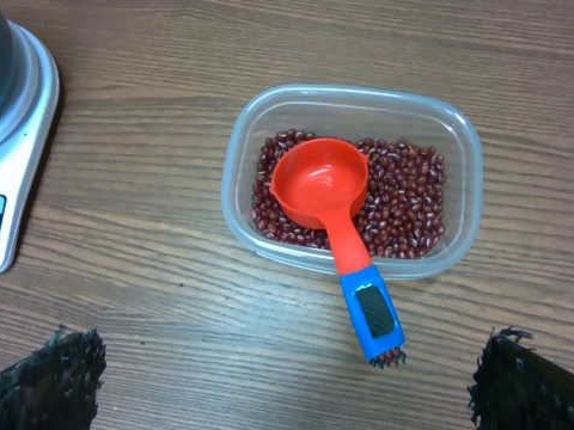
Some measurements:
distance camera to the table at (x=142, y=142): 0.340 meters.
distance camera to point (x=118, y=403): 0.289 meters.
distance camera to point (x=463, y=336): 0.279 meters.
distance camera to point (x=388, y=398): 0.273 meters.
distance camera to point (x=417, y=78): 0.334 meters.
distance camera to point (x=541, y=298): 0.281 meters.
